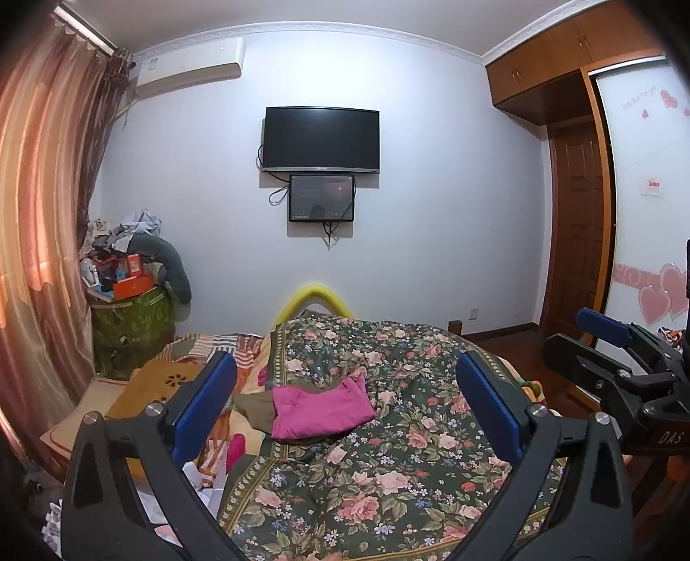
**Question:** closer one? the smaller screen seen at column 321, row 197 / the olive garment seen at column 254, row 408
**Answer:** The olive garment, I think.

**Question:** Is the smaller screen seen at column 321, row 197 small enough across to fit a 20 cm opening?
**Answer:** nope

